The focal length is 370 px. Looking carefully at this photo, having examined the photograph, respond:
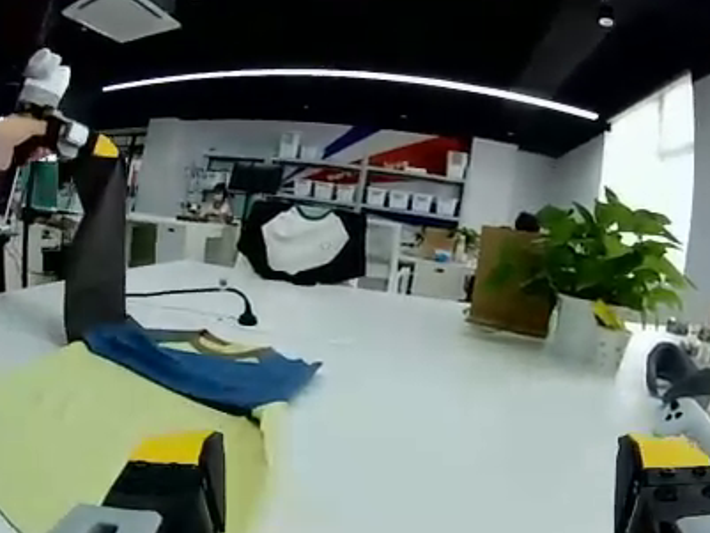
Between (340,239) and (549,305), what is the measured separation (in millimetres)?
751

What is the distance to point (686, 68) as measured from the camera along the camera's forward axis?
1.76 meters

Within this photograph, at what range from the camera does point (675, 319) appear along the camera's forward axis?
0.52 meters

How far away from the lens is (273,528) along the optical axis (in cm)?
20.5

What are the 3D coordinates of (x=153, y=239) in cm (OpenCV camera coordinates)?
(-233.2, -29.9, 382.6)

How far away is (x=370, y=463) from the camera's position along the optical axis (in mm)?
302

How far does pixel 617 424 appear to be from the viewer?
14.47 inches

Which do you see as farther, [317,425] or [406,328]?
[406,328]

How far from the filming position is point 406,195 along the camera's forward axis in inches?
204.24

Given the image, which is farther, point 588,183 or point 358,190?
point 358,190

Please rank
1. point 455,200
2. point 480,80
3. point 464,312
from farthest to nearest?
point 455,200, point 480,80, point 464,312

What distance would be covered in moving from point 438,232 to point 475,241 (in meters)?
0.36

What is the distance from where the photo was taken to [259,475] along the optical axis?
25.8 cm

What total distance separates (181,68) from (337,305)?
462.6 cm

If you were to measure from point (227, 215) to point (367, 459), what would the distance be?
4711mm

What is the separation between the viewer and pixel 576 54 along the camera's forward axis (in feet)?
8.20

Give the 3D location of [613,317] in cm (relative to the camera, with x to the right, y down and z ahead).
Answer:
(47.5, 9.7, 56.7)

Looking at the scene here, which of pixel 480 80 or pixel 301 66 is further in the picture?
pixel 301 66

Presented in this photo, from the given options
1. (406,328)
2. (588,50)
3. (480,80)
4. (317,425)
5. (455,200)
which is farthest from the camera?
(455,200)

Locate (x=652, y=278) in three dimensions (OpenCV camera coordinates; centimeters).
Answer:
(55.0, 2.3, 53.5)

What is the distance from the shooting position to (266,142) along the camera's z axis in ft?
18.90

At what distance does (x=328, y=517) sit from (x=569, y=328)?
625 millimetres

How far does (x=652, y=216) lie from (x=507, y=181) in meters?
4.92
